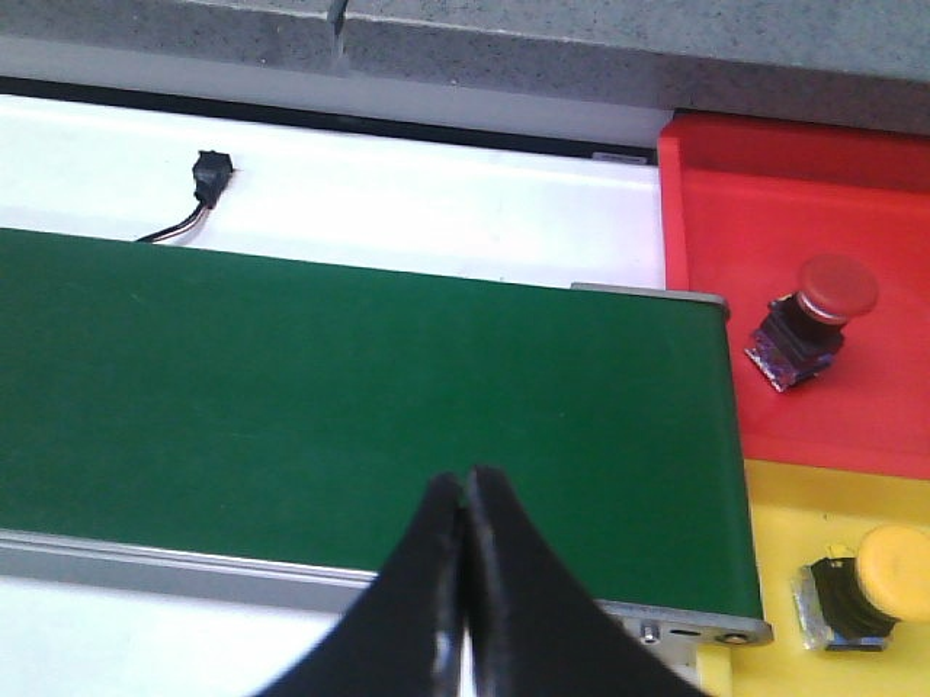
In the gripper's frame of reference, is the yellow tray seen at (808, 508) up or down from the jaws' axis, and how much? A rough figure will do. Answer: 13 cm down
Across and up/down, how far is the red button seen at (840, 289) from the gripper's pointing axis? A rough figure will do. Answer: 18 cm to the right / 3 cm down
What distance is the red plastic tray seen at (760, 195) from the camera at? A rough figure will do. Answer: roughly 48 cm
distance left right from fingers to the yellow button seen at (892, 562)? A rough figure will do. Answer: 16 cm to the right
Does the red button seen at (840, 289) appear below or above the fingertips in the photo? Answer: above
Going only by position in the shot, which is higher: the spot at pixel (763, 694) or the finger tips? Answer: the finger tips
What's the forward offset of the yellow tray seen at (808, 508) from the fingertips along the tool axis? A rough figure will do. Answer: roughly 20 cm
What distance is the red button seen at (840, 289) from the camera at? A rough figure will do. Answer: roughly 34 cm
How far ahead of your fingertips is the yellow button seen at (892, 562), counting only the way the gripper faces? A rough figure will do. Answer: roughly 12 cm
